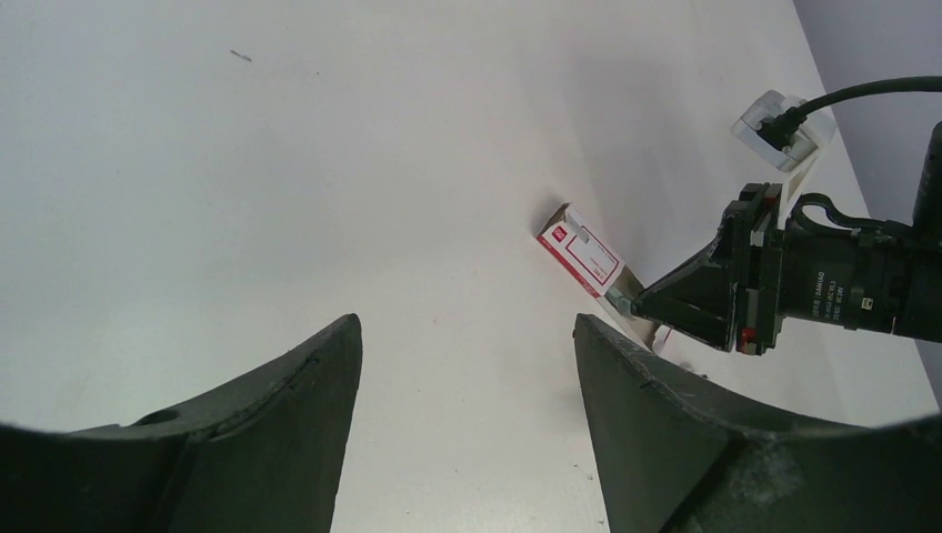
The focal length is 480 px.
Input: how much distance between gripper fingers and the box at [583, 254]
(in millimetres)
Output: I'd put it at 231 millimetres.
